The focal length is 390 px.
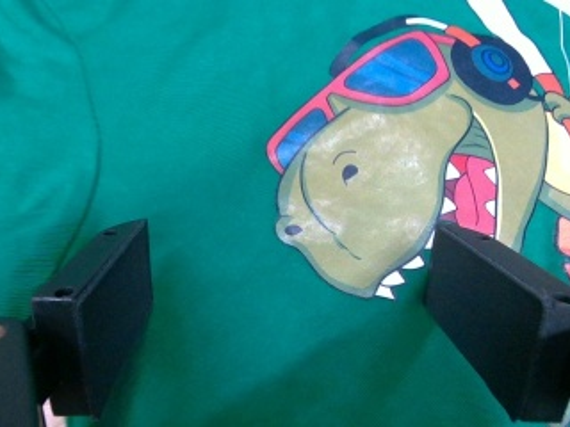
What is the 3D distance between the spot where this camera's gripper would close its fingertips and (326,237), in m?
0.013

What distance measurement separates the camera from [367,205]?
0.114 metres

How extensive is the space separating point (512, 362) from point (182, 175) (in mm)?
89

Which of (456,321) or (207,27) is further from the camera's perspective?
(207,27)

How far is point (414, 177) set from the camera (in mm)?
118

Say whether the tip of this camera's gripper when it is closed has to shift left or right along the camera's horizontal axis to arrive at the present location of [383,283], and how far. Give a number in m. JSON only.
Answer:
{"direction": "right", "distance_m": 0.027}

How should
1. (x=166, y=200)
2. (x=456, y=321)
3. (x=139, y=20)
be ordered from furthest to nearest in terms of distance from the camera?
1. (x=139, y=20)
2. (x=166, y=200)
3. (x=456, y=321)

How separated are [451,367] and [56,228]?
0.113 m

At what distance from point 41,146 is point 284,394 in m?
0.098

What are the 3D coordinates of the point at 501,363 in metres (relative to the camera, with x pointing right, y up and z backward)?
(0.038, -0.027, -0.073)

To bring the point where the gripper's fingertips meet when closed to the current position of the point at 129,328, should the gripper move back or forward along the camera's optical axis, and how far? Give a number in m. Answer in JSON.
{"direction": "back", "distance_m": 0.039}

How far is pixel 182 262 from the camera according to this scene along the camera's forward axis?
0.321 ft

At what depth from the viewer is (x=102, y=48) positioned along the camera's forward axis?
0.410 feet

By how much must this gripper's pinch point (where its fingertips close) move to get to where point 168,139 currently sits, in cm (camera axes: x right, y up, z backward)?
(-3.4, 3.0, -0.1)

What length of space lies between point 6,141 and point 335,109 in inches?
4.00

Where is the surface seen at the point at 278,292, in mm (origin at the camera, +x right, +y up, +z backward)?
(-2, -21, -103)

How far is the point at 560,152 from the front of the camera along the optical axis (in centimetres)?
12.9

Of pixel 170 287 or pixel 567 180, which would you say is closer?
pixel 170 287

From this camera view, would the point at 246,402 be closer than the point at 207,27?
Yes

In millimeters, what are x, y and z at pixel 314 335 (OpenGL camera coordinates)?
(7, -31, -100)

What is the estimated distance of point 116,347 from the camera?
0.232 ft

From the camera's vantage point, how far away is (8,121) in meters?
0.111

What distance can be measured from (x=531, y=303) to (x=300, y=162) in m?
0.069

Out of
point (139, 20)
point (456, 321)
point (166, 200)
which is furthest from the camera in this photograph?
point (139, 20)

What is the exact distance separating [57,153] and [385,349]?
108 millimetres

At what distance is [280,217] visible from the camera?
0.111 m

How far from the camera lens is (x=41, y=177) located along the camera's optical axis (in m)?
0.107
